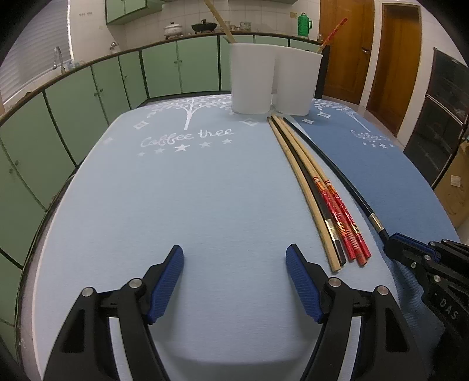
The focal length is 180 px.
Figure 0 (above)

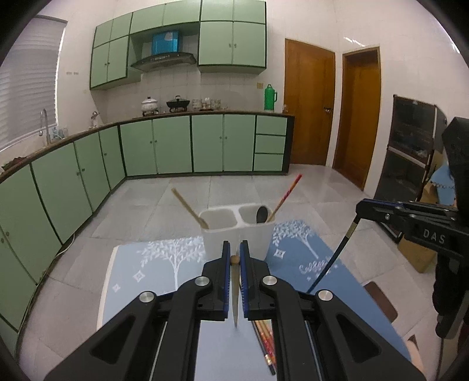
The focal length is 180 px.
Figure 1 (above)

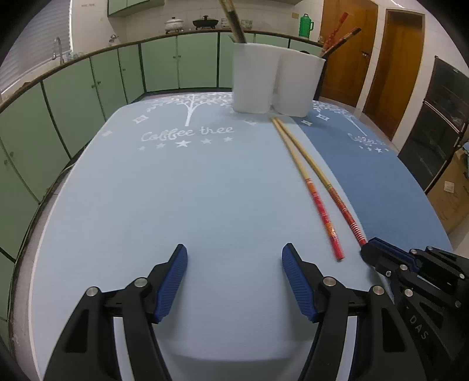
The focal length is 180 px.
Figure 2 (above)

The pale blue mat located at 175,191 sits 16 cm from the camera.
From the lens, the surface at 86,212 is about 14 cm away.
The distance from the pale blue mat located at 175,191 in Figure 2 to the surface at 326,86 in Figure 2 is 285 cm.
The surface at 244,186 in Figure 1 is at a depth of 195 cm.
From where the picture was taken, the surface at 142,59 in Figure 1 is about 143 cm away.
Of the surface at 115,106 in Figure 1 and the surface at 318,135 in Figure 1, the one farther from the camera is the surface at 318,135 in Figure 1.
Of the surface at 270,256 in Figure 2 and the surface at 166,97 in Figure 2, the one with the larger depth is the surface at 166,97 in Figure 2.
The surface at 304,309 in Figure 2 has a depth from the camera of 7 cm.
